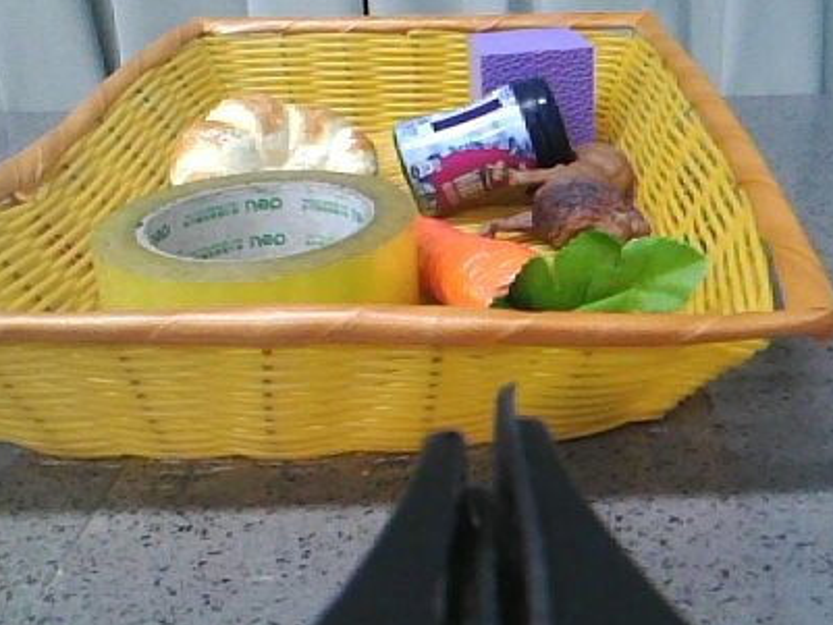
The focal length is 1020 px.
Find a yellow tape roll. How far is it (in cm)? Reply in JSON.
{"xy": [258, 241], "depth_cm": 40.0}
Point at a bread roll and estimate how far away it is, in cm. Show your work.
Location: (269, 138)
Opposite edges: (179, 140), (362, 131)
Apparent size = sqrt((362 - 179)^2 + (140 - 131)^2) = 183 px
True size: about 8.8 cm
Distance = focal length * true size / apparent size = 1020 * 8.8 / 183 = 49.0 cm
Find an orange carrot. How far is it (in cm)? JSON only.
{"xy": [474, 266], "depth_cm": 35.2}
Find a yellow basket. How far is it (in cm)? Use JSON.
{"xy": [333, 374], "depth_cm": 28.6}
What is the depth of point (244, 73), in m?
0.608
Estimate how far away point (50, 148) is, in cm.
44.5
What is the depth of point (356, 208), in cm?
38.0
